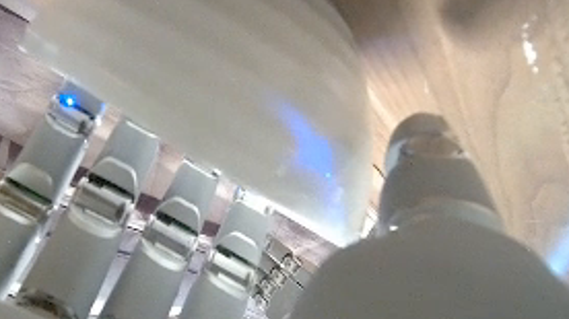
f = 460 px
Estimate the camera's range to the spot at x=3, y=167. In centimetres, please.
Roughly 63.3 centimetres.
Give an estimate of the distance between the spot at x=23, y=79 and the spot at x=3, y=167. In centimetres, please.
Roughly 13.1 centimetres.
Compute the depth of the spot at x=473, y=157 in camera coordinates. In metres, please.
Roughly 0.243 metres.
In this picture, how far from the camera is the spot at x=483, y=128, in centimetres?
Roughly 20.6 centimetres.
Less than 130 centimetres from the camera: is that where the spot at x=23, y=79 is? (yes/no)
Yes.
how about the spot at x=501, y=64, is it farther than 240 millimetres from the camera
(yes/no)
No.
